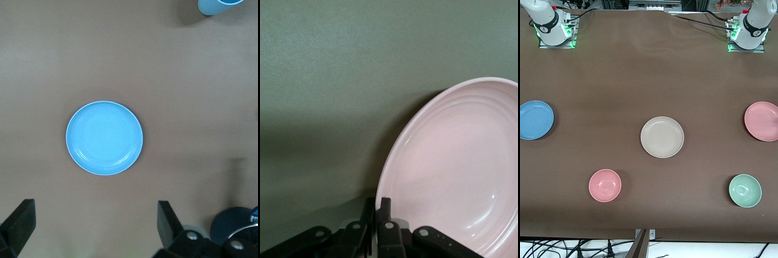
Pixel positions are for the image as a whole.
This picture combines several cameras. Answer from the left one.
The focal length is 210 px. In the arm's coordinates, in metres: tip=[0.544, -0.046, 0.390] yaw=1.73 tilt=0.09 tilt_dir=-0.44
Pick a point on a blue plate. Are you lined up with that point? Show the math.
Blue plate: at (104, 138)
Going straight down, the gripper lands at: (114, 123)
Offset right in the image ≈ -0.027 m
Offset up in the image ≈ -0.039 m
Image right, in the arm's axes = (cos(yaw), sin(yaw)) = (cos(1.73), sin(1.73)) = (-0.159, 0.987)
Image up, in the arm's axes = (-sin(yaw), cos(yaw)) = (-0.987, -0.159)
Move = offset right × image right + offset up × image up = -0.027 × (-0.159, 0.987) + (-0.039) × (-0.987, -0.159) = (0.043, -0.020) m
Target = tip + move = (0.544, -0.046) + (0.043, -0.020) = (0.587, -0.066) m
Length of the move = √(0.043² + (-0.020)²) = 0.047 m
Lined up (within 0.02 m)? 0.047 ≥ 0.02, so no
